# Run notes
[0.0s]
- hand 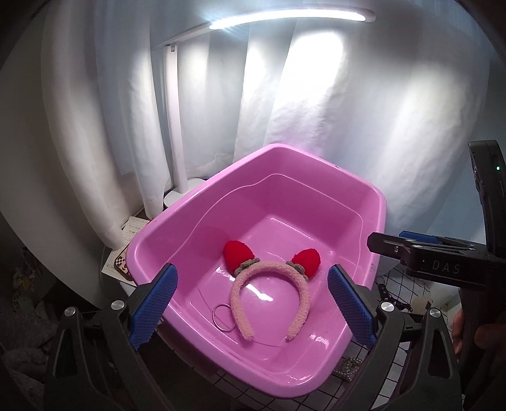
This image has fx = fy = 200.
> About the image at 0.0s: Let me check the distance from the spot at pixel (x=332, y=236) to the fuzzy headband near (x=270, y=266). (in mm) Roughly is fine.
167
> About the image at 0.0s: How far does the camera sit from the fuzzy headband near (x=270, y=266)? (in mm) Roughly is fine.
360
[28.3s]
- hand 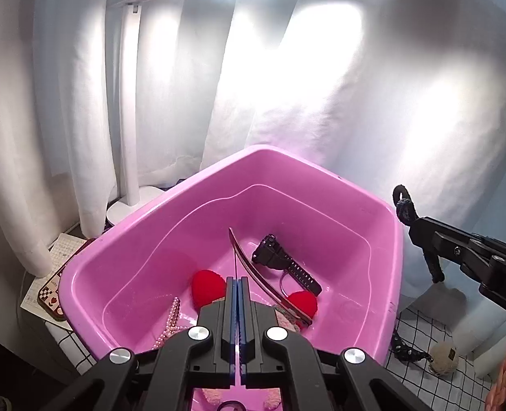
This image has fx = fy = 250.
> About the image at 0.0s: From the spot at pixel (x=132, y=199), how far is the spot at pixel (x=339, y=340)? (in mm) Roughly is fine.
524
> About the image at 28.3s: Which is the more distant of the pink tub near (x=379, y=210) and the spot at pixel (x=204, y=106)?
spot at pixel (x=204, y=106)
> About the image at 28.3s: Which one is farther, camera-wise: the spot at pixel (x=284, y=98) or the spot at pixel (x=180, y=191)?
spot at pixel (x=284, y=98)
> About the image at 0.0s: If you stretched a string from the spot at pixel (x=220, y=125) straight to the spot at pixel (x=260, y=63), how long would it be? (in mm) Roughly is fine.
217
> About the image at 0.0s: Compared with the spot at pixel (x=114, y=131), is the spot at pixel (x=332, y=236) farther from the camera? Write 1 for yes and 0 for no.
1
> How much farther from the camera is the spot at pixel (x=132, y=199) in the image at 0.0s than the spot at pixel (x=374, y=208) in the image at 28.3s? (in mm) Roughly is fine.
102
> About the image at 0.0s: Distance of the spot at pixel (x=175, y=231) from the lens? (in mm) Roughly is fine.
249
